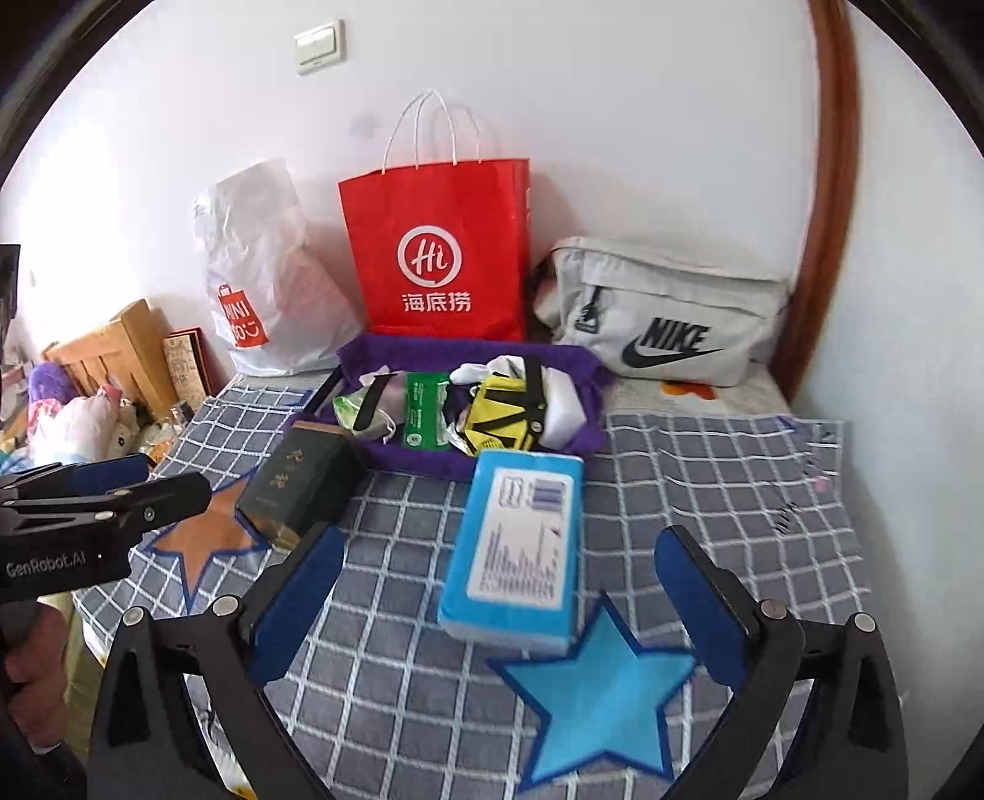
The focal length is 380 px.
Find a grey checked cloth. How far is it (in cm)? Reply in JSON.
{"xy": [394, 709], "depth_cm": 21.2}
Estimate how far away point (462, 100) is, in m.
0.393
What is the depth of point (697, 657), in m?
0.222
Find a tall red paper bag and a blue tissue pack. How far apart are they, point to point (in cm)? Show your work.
Tall red paper bag: at (438, 237), depth ≈ 42.6 cm
Blue tissue pack: at (510, 581), depth ≈ 24.0 cm
Gap in the image plane ≈ 34.4 cm
Depth gap = 42.6 - 24.0 = 18.6 cm
Straight-line distance = √(gap in the image plane² + depth gap²) = √(34.4² + 18.6²) = 39.1 cm
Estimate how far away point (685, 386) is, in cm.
48.4
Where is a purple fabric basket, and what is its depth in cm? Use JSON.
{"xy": [411, 354], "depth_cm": 52.2}
